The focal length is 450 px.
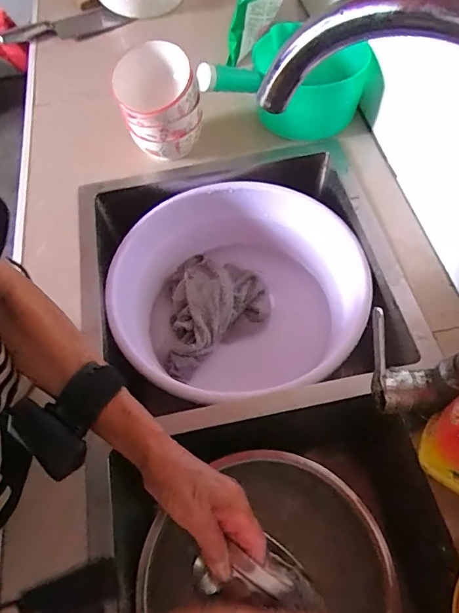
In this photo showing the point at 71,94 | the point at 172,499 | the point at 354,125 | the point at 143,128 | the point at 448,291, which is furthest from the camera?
the point at 71,94

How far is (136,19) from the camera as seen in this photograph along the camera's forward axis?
93.8 cm

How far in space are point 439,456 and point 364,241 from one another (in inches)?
12.69

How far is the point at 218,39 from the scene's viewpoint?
3.202ft

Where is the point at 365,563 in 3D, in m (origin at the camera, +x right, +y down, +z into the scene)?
(0.147, 0.278, 0.487)

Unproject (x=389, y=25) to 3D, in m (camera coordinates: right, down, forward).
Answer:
(0.082, -0.144, 0.231)

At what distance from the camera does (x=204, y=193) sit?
0.726 m

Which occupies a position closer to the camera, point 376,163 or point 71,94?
point 376,163

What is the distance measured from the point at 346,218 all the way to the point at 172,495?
1.572 feet

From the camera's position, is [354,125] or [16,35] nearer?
[354,125]

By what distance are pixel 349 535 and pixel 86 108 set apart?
803 millimetres

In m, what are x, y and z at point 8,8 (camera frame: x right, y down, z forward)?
(-0.801, -1.082, 1.633)

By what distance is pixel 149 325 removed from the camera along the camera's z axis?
773 mm

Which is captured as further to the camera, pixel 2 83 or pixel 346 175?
pixel 2 83

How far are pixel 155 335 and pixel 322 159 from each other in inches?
15.18

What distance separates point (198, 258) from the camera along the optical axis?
2.620 feet

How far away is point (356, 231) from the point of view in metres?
0.655

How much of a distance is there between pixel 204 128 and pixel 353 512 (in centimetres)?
65.3

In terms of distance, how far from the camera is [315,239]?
71.3cm

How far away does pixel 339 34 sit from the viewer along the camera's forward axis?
0.253 meters

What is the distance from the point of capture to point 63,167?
2.435 ft

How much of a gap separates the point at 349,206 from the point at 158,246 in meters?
0.317

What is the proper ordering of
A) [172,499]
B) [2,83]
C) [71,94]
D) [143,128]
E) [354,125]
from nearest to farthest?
[172,499] < [143,128] < [354,125] < [71,94] < [2,83]
